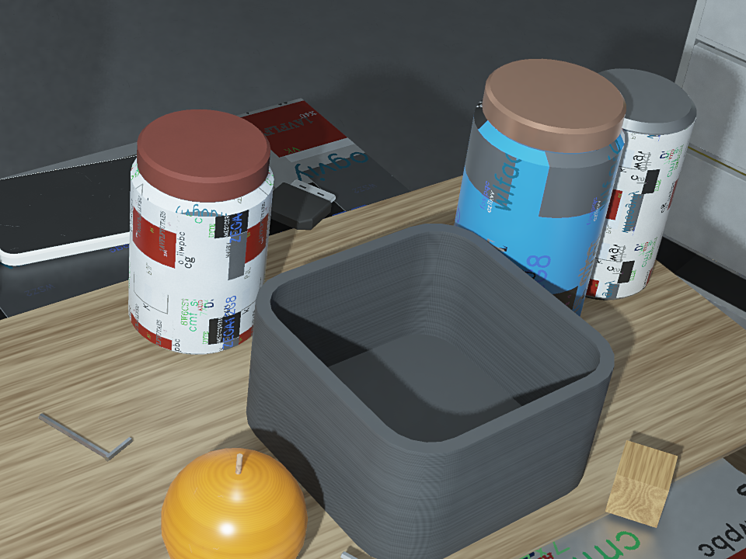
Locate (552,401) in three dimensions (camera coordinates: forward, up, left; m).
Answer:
(0.686, -0.056, -0.082)

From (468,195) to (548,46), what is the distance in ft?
6.667

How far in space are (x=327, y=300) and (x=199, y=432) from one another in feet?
0.306

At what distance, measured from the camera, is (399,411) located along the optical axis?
773 millimetres

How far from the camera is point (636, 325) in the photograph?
0.858m

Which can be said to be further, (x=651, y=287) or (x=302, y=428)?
(x=651, y=287)

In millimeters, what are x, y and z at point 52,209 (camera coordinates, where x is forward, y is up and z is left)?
(874, 41, 188)

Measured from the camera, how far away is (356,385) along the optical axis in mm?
785

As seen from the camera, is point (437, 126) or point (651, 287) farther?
point (437, 126)

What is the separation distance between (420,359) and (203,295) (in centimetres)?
12.6

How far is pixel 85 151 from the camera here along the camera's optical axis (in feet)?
7.610

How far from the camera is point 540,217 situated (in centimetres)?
76.4

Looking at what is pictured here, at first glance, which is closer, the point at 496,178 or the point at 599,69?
the point at 496,178

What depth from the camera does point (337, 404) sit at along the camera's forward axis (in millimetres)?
675

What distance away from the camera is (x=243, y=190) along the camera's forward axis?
73.6 centimetres

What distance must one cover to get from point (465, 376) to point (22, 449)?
9.24 inches

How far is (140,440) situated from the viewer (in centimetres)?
73.9
